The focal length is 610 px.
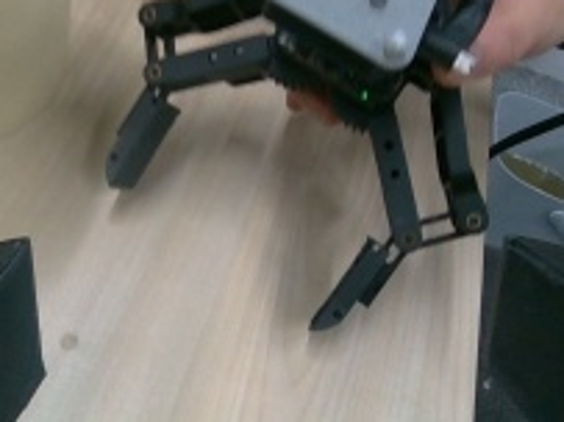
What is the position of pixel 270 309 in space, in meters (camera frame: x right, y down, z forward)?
(-0.005, 0.039, 0.238)

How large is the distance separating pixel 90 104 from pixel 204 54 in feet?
0.24

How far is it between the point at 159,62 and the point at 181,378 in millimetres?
119

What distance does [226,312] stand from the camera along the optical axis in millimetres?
231

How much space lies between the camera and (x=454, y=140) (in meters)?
0.21

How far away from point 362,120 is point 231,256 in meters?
0.07

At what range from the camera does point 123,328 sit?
213mm

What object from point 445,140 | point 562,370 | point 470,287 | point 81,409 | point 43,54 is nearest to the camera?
point 562,370

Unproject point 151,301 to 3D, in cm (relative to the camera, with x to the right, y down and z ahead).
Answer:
(-5.0, 3.4, 22.4)

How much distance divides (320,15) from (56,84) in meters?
0.15

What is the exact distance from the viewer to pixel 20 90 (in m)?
0.24

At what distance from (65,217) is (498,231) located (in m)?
0.72

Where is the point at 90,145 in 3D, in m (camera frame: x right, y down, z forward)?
(-0.084, -0.029, 0.257)

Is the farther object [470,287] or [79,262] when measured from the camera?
[470,287]

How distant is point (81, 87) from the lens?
0.905ft

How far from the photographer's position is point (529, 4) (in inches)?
8.77

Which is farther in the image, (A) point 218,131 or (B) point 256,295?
(A) point 218,131

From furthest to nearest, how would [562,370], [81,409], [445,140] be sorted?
1. [445,140]
2. [81,409]
3. [562,370]

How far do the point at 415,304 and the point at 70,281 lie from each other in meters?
0.14

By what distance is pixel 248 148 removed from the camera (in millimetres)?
285

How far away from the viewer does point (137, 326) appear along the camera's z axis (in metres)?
0.22

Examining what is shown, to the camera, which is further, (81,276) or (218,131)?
(218,131)

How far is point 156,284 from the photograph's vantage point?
22.8cm
